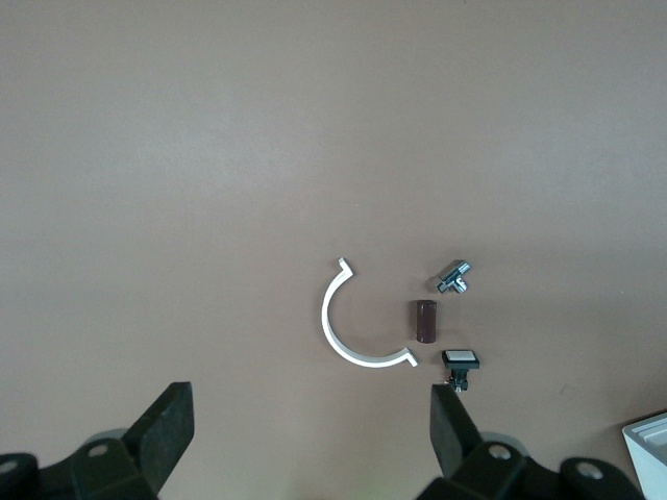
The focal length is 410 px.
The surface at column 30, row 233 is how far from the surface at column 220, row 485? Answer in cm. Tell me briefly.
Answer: Just about 51.5 cm.
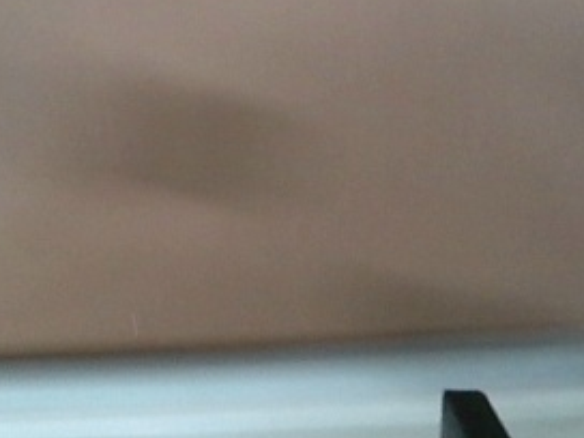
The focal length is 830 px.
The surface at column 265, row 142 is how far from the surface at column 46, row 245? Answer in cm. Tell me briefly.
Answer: Just about 8.2 cm.
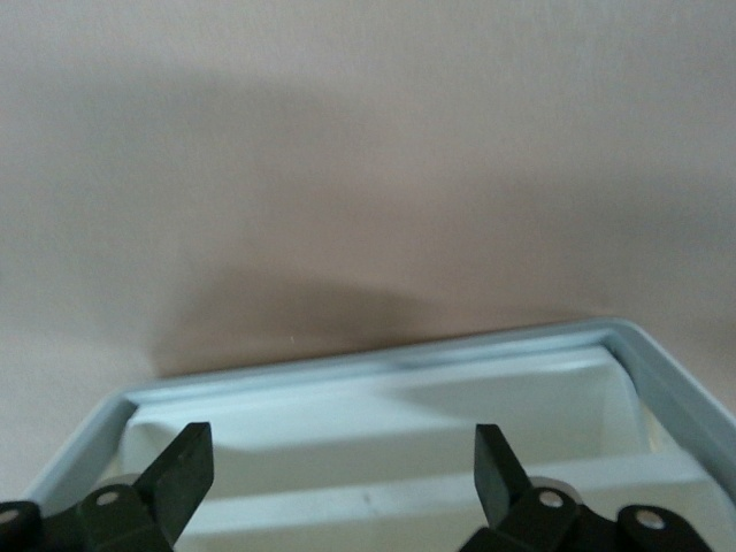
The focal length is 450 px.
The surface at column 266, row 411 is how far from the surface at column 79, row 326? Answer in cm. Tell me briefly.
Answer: Just about 11.5 cm.
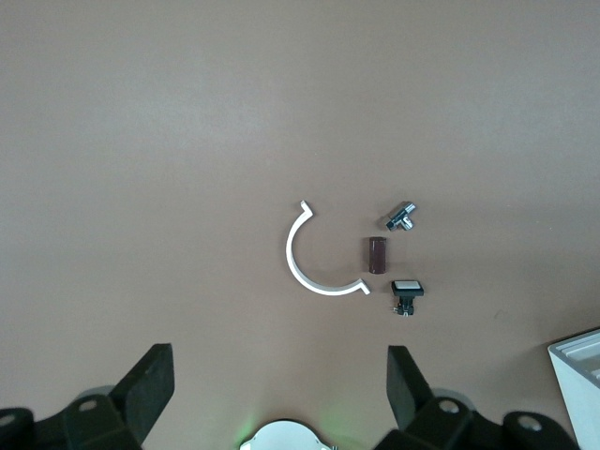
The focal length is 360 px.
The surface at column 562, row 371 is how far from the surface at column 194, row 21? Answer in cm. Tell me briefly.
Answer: Just about 86.1 cm.
